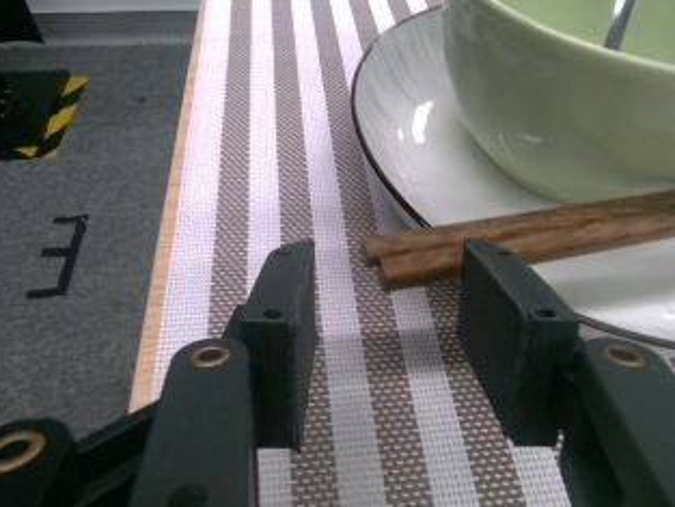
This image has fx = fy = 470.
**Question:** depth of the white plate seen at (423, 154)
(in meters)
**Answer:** Approx. 0.177m

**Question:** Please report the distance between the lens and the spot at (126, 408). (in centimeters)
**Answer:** Approx. 74.4cm

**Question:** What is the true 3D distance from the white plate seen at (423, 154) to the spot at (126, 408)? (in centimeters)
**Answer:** Approx. 73.3cm

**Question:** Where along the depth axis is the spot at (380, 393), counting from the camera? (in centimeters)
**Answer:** Approx. 13.0cm

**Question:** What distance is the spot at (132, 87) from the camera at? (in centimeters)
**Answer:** Approx. 126.9cm

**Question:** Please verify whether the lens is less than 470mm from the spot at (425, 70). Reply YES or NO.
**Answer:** YES

